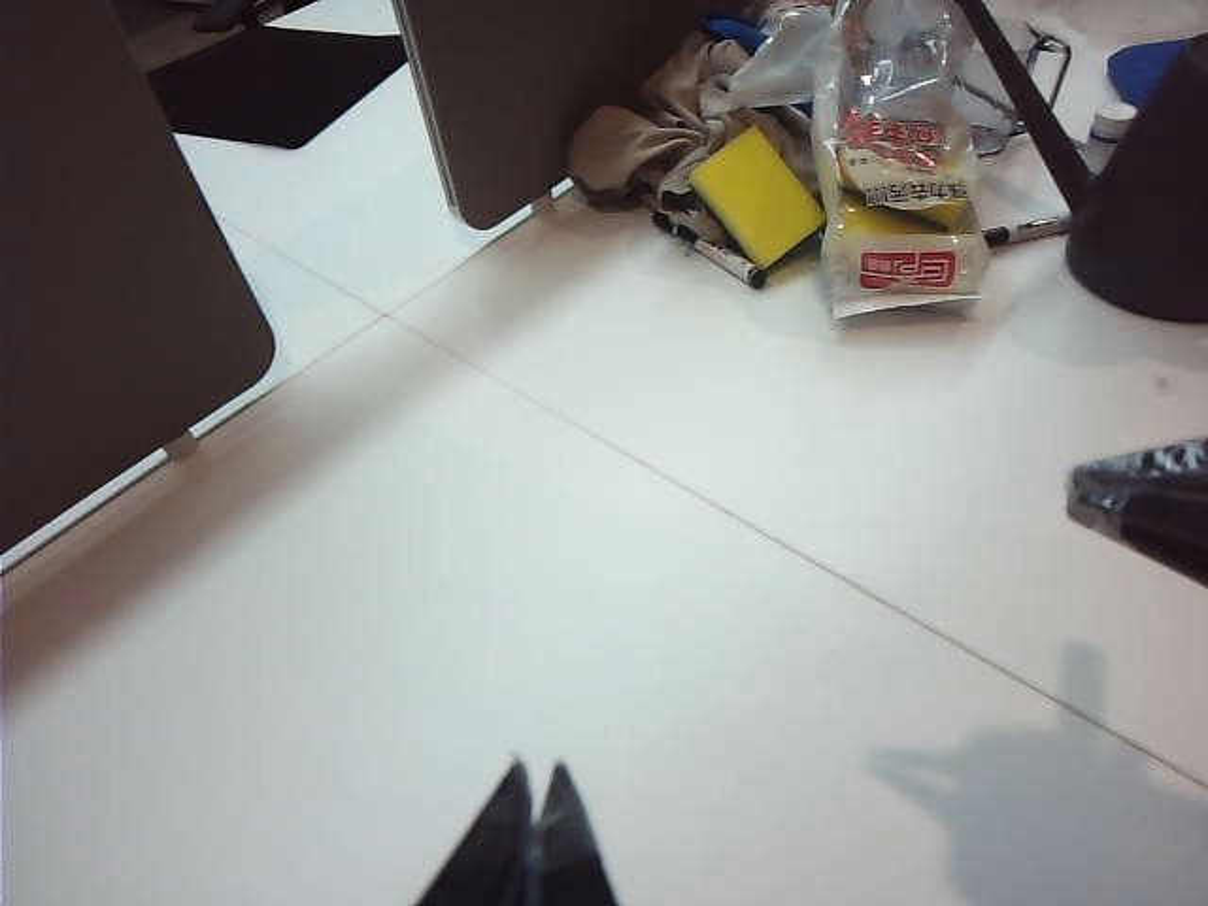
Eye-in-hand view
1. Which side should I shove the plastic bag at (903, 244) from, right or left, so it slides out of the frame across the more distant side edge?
Right
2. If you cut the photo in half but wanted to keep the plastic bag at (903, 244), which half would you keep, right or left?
Right
